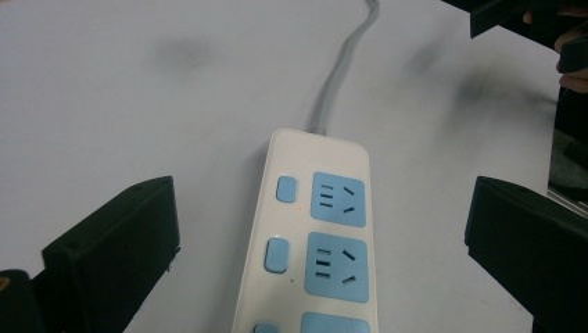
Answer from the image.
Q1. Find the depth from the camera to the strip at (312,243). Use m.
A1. 0.168 meters.

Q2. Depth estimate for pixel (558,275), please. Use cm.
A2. 6.0 centimeters.

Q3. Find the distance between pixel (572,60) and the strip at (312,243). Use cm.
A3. 21.9 centimeters.

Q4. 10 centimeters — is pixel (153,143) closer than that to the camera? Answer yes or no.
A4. No.

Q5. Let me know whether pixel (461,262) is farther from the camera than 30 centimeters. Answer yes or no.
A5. No.

